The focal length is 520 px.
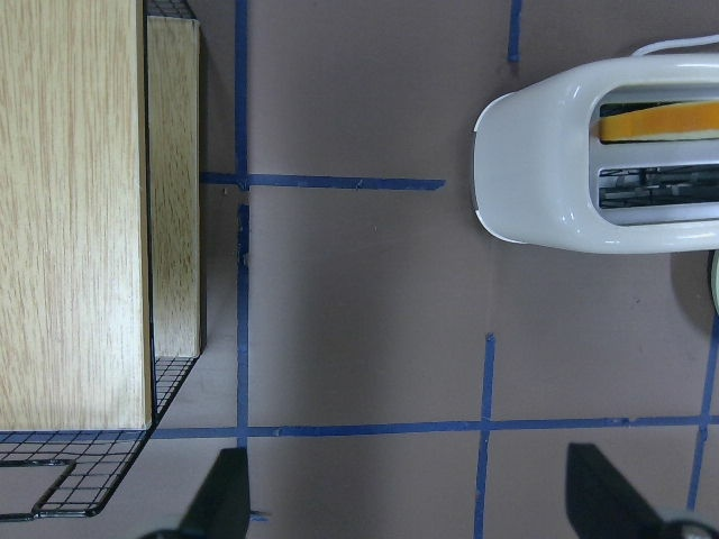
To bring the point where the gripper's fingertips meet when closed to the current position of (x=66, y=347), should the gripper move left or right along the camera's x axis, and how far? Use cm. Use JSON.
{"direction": "left", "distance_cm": 17.8}

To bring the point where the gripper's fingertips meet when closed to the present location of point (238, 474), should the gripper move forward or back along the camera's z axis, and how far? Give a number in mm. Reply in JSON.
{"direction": "back", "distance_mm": 25}

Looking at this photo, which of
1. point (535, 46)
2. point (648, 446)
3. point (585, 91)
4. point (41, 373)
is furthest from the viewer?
point (648, 446)

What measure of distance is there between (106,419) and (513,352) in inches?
14.67

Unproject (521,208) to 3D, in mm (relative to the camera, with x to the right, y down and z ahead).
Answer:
(121, -48, 395)

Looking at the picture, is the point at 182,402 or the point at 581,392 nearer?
the point at 182,402

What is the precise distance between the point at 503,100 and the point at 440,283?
17.4 centimetres

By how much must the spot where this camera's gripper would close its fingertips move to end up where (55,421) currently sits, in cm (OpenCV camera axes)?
(-18.8, 2.8, 13.7)

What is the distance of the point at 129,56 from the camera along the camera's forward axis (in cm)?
27.5

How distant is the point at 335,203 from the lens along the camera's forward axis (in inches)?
18.86

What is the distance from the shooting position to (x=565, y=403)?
1.760 ft

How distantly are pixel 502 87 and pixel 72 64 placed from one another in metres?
0.357

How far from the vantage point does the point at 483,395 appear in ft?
1.721

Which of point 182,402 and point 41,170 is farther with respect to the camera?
point 182,402

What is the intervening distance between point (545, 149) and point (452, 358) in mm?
241

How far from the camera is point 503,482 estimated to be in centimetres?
54.1

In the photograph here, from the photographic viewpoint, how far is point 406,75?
47.0 centimetres

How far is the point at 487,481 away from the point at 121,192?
0.447 meters

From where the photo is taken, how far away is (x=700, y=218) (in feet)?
1.162

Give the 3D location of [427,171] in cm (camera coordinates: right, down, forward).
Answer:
(6.0, -9.4, 48.5)

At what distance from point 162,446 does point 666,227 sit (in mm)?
460

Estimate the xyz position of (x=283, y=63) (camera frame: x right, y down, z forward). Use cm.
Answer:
(-6.9, -18.2, 45.6)

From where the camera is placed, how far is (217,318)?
0.480 metres

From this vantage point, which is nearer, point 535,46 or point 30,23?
point 30,23

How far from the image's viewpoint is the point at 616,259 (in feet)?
1.709

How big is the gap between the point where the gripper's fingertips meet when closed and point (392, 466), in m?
0.389

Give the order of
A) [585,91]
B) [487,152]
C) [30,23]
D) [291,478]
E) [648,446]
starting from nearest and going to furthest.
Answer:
[30,23] → [585,91] → [487,152] → [291,478] → [648,446]
